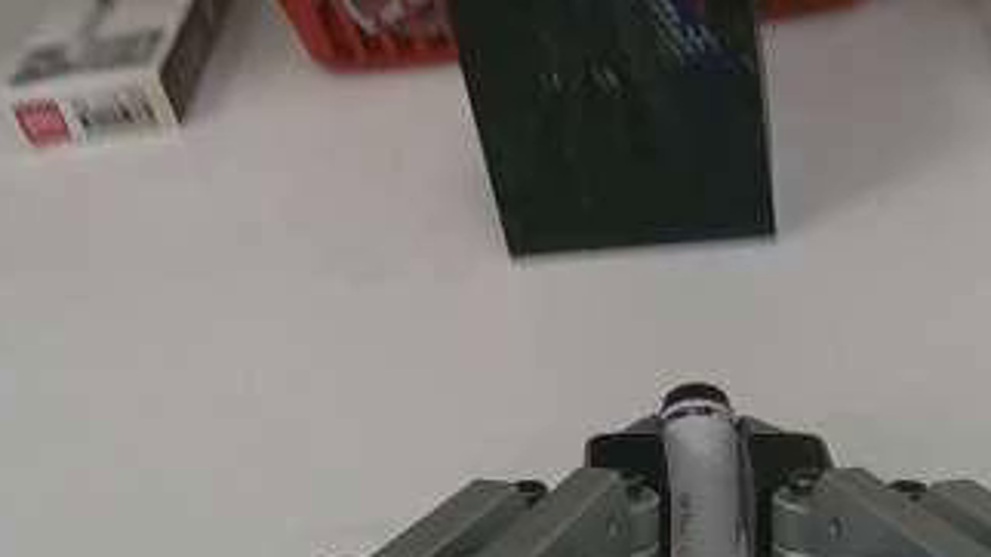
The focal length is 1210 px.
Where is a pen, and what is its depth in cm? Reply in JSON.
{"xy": [700, 487], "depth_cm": 18.9}
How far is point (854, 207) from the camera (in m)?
0.318
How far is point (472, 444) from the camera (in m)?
0.268
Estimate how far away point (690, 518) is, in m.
0.188
